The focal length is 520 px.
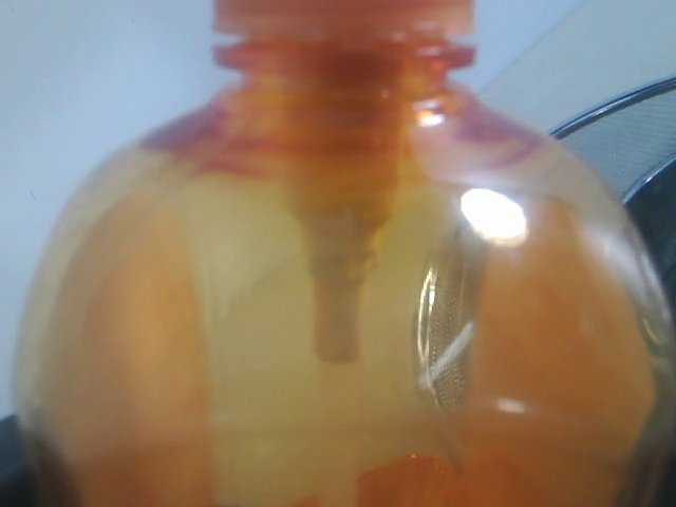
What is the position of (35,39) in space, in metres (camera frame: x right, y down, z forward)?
(-0.201, -0.128, 0.351)

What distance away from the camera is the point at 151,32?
37.6cm

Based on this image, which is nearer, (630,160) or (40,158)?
(630,160)

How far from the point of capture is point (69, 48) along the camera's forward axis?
360 millimetres

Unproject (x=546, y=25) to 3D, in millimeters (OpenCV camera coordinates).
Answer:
(206, -200, 513)

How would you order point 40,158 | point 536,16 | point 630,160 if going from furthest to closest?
point 536,16 > point 40,158 > point 630,160

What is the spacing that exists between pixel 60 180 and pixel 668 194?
0.383m

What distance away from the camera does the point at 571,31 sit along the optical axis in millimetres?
497

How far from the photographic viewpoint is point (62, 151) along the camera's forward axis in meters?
0.383

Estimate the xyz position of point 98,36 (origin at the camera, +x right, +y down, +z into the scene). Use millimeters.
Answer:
(-164, -134, 364)

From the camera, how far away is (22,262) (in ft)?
1.309

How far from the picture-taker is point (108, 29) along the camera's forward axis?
364mm

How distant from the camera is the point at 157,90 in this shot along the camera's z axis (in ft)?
1.280

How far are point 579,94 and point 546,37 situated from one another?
136 millimetres

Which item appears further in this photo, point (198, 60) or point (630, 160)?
point (198, 60)

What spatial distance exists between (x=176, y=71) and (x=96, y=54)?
0.054 meters

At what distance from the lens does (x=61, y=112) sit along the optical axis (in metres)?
0.373

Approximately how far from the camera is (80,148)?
0.387m

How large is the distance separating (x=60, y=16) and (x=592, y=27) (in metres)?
0.438

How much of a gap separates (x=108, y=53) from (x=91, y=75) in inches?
0.78

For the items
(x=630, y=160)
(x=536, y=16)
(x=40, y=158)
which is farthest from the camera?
(x=536, y=16)

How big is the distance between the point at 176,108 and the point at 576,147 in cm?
28.2
